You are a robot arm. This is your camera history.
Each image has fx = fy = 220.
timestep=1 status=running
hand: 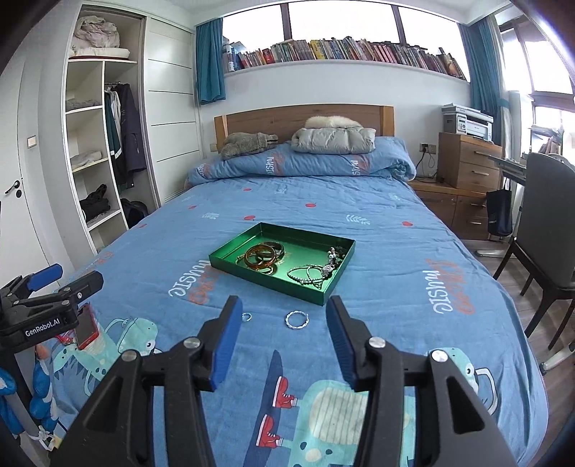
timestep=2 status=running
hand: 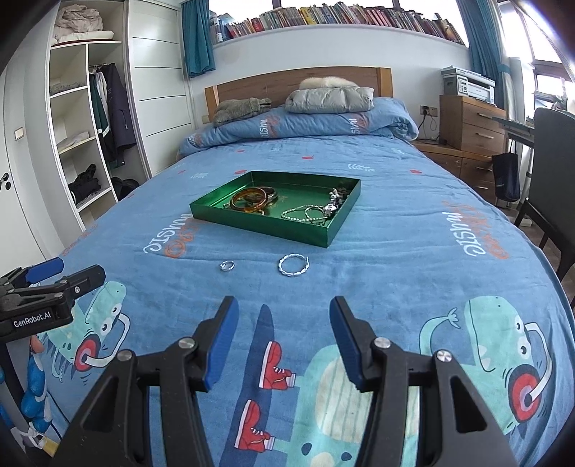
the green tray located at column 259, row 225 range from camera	0.4 m
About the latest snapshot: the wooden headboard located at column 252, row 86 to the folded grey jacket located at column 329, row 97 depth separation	0.4 m
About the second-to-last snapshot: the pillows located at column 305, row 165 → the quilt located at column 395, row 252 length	1.0 m
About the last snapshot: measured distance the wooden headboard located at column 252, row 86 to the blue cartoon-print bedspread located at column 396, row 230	1.8 m
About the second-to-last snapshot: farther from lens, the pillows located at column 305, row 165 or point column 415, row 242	the pillows located at column 305, row 165
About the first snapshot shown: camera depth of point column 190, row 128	1.8 m
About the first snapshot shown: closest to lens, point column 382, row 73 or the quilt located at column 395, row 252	the quilt located at column 395, row 252
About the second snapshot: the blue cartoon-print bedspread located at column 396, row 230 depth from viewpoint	0.3 m
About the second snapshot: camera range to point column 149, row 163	1.3 m
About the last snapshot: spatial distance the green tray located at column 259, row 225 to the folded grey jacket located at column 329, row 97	1.1 m
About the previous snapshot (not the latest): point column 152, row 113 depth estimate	1.2 m
